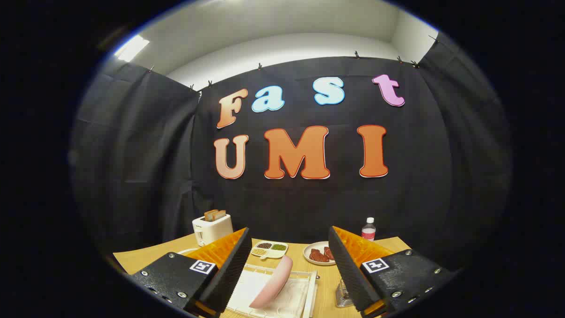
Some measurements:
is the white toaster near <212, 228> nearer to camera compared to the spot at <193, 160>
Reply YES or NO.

YES.

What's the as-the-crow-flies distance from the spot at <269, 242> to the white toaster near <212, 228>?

0.270 m.

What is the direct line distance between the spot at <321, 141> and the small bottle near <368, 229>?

0.503 m.

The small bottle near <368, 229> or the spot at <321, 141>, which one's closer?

The small bottle near <368, 229>.

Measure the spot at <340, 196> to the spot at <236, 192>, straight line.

0.565 m.

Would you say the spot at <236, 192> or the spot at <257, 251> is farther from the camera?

The spot at <236, 192>.

